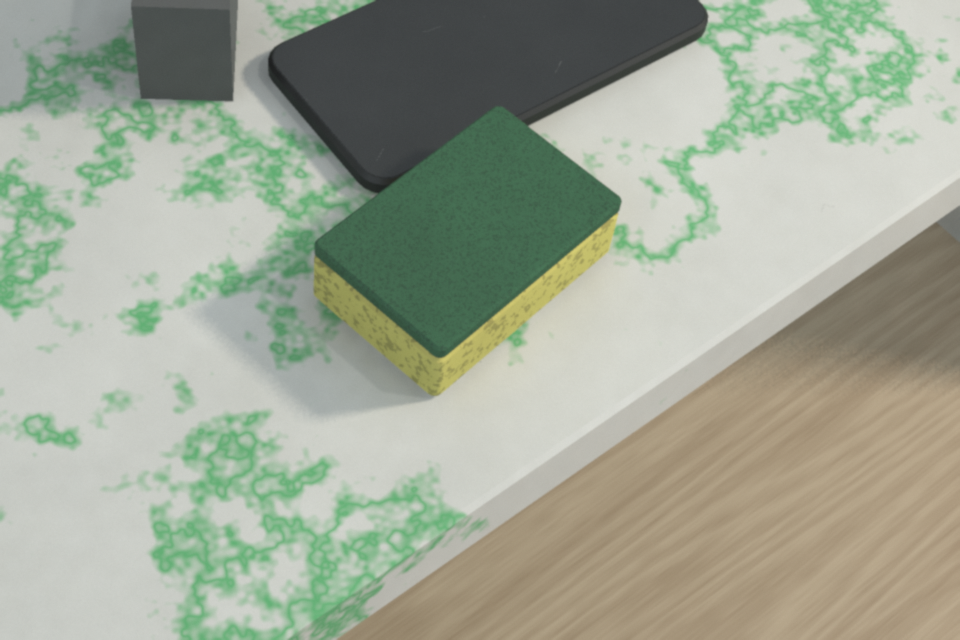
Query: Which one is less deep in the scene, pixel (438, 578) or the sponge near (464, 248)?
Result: The sponge near (464, 248)
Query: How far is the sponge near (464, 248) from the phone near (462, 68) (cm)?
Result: 10.1 cm
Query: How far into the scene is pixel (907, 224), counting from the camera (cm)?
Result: 62.0 cm
